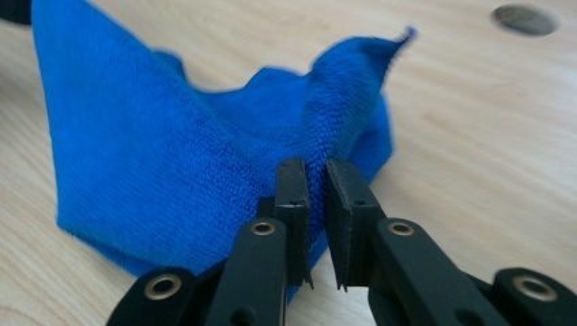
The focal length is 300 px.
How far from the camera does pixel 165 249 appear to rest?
0.388 ft

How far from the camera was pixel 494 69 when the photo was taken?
0.218m

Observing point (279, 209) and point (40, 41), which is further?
point (40, 41)

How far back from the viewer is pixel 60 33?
15.1 cm

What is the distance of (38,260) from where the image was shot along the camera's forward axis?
14.9cm

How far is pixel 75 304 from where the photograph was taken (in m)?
0.136

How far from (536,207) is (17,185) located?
11.59 inches

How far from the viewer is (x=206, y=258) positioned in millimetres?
112

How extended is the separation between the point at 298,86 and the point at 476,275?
147mm

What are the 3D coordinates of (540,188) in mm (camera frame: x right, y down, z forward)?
(140, 14, 162)

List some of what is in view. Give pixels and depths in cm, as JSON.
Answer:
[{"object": "cloth", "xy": [169, 155], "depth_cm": 13.5}]

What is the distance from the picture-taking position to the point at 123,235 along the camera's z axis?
12.3cm

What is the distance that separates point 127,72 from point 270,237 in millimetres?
126

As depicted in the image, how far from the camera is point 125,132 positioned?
14.7 cm

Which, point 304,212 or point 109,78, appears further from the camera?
point 109,78

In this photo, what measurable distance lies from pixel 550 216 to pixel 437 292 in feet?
0.497

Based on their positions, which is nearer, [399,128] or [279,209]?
[279,209]

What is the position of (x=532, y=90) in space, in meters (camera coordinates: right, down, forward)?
(0.171, -0.051, 0.205)
